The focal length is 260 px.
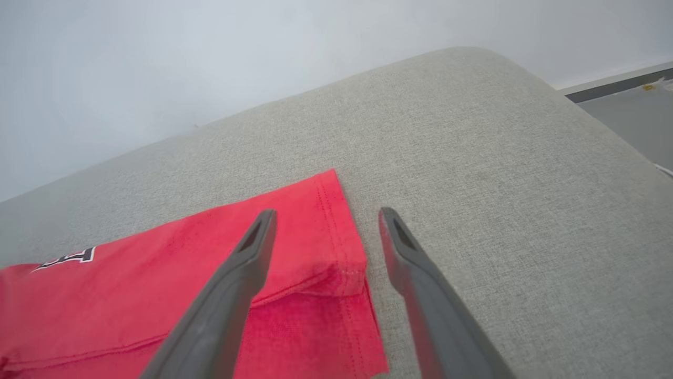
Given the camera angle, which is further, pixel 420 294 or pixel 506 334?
pixel 506 334

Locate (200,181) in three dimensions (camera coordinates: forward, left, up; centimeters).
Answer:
(24.4, 12.7, 0.6)

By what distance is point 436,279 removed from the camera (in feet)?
0.230

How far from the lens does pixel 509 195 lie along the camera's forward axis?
0.558 feet

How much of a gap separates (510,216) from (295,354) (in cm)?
15.2

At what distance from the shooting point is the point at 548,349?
4.67 inches

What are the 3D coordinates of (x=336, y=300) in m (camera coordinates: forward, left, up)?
(0.146, -0.001, -0.064)

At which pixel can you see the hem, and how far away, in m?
(342,273), 0.144 m

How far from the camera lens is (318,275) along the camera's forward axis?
144 millimetres

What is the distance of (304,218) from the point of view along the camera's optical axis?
0.577ft

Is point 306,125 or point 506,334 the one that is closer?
point 506,334

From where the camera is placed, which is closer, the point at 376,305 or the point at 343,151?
the point at 376,305

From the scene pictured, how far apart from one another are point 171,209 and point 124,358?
0.116 meters

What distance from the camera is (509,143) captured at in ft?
0.647

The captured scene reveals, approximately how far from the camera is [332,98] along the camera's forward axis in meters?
0.285

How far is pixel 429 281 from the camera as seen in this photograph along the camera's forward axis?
70 millimetres

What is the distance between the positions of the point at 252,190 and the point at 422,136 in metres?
0.151

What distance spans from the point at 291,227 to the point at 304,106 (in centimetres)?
16.4
